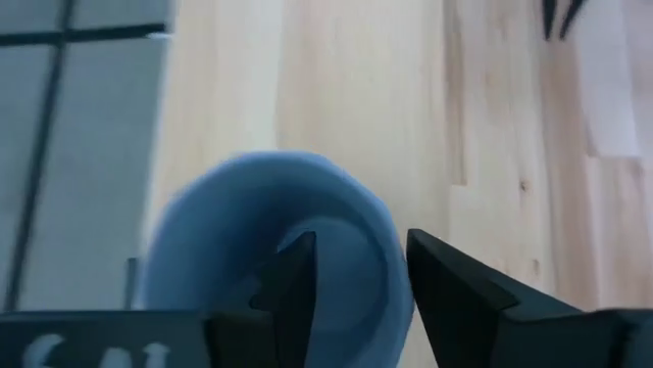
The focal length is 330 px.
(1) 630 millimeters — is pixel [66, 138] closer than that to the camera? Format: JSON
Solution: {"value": false}
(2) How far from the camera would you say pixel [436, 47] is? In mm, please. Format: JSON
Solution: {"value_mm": 362}
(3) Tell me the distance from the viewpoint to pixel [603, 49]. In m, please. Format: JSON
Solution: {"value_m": 0.329}
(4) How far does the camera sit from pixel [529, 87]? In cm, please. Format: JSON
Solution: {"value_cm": 33.6}
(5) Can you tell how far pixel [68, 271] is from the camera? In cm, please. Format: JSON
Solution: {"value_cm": 137.4}
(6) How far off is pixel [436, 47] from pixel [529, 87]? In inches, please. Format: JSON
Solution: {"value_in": 4.1}
